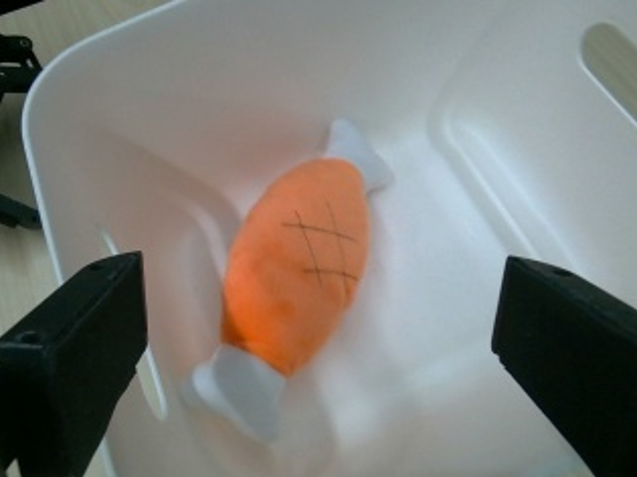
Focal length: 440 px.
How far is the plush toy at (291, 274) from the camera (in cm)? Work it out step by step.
Physical size ≈ 6.6 cm
Opposite edges: (234, 246), (348, 303)
Size in pixels = √((348 - 234)² + (303 - 246)²) = 127 px
Distance = focal length × physical size / size in pixels = 440 × 6.6 / 127 = 22.9 cm
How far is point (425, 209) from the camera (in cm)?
29.1
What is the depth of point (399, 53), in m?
0.25
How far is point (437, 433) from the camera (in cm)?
24.4
